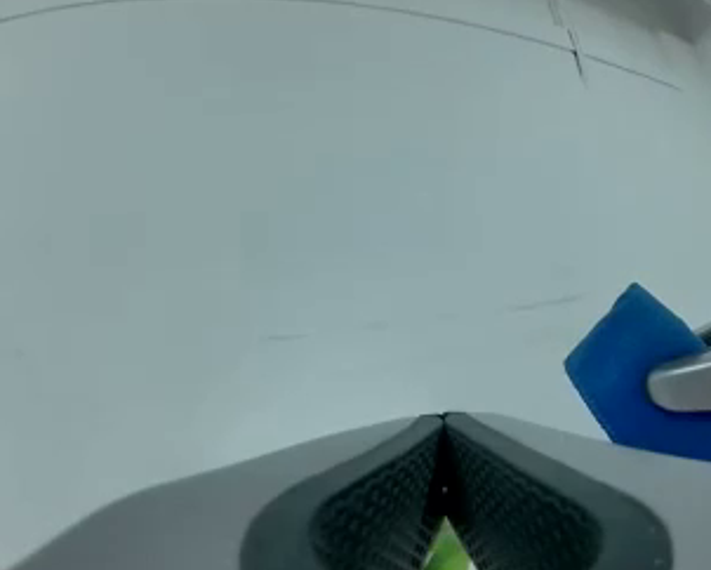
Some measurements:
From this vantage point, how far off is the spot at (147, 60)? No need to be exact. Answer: From the viewpoint of this photo, the spot at (147, 60) is 932 mm away.
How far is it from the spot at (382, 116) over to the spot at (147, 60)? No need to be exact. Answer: Measured in 3D, the distance from the spot at (382, 116) to the spot at (147, 60) is 757 mm.
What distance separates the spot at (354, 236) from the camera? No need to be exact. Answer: Measured from the camera, the spot at (354, 236) is 975 mm away.
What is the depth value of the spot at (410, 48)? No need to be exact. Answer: Seen from the camera, the spot at (410, 48) lies at a depth of 1059 mm.
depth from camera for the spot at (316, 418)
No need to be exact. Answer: Relative to the camera, the spot at (316, 418) sits at a depth of 916 mm.
